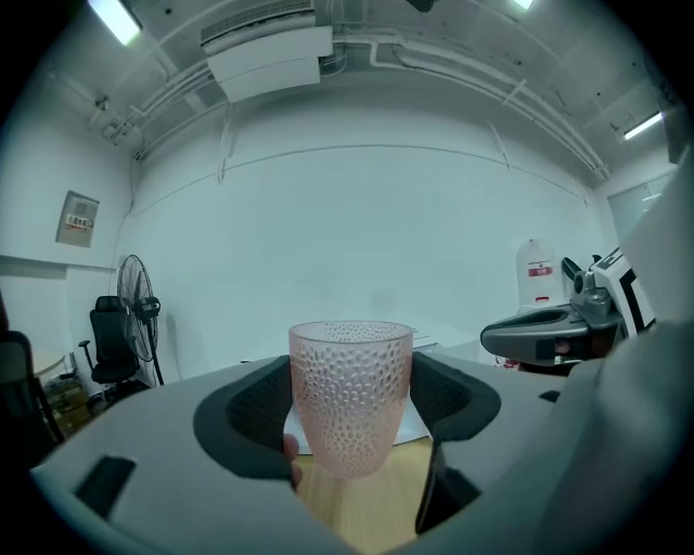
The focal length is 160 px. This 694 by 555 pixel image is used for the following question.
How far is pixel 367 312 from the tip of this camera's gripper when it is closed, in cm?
88.0

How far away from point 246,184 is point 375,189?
94.3 cm

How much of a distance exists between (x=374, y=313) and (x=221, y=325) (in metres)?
1.035

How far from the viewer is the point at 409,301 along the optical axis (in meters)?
0.980

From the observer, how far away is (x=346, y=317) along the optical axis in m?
0.963

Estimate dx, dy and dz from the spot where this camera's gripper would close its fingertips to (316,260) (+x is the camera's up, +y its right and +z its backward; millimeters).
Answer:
(153, -204, -874)

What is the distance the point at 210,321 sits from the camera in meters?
0.937

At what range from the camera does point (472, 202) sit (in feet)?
3.400

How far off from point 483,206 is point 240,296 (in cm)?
192.4

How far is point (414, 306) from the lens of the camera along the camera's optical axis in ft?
3.209

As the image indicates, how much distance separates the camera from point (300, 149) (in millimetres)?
1034

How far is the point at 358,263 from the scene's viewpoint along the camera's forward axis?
38.93 inches

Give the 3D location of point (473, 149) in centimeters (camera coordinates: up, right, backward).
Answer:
(119.5, 116.6, -106.6)

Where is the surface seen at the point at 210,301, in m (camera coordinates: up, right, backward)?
(-0.176, -0.963, -0.946)

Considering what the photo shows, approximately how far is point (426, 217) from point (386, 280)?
0.523 metres

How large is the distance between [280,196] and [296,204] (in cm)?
13.9

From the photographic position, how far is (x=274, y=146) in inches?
40.71

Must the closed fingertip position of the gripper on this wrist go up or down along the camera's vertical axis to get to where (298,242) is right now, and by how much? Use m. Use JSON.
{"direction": "up", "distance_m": 0.271}

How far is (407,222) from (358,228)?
0.327 metres

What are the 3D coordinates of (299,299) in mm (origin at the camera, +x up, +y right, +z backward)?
(-139, -293, -965)

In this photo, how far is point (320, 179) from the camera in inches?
40.17

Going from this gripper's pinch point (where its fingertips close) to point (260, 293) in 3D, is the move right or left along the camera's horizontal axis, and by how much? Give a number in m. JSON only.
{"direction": "left", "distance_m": 0.560}
